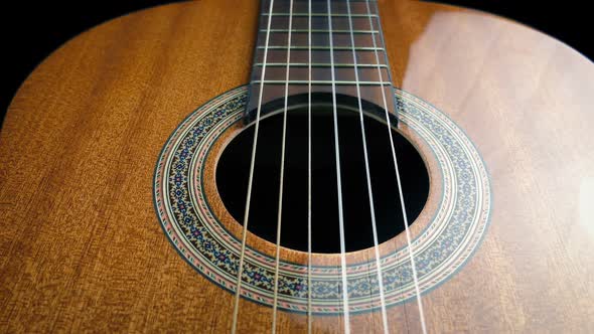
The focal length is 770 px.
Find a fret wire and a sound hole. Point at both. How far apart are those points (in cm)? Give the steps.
Fret wire: pixel (323, 82), depth ≈ 32.4 cm
Sound hole: pixel (321, 180), depth ≈ 34.8 cm
Offset across the image ≈ 4.2 cm
Depth offset = 34.8 − 32.4 = 2.4 cm
Total distance = √(offset across the image² + depth offset²) = √(4.2² + 2.4²) = 4.8 cm
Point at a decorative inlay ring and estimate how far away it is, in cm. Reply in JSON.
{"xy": [326, 280], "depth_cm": 26.3}
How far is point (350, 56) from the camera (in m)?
0.34
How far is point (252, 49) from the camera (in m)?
0.34
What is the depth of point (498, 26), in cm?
36.3
